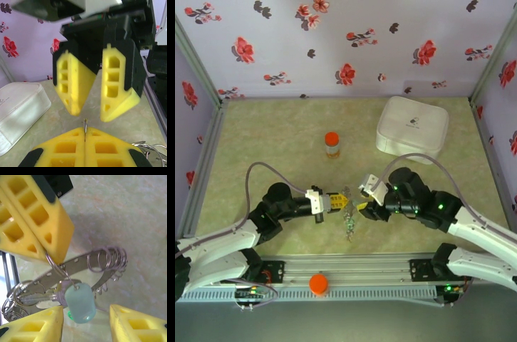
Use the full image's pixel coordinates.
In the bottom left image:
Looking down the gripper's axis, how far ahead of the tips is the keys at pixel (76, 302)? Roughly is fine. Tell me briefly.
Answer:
1 centimetre from the fingertips.
